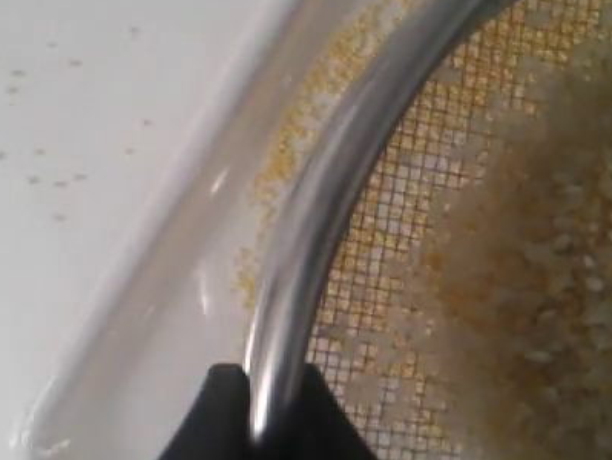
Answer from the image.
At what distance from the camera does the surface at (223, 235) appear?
Its depth is about 19.8 cm.
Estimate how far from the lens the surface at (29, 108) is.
The surface at (29, 108) sits about 18.7 cm away.
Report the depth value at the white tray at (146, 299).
Around 19.6 cm.
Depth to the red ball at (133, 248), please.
This image doesn't seem to have a red ball in it.
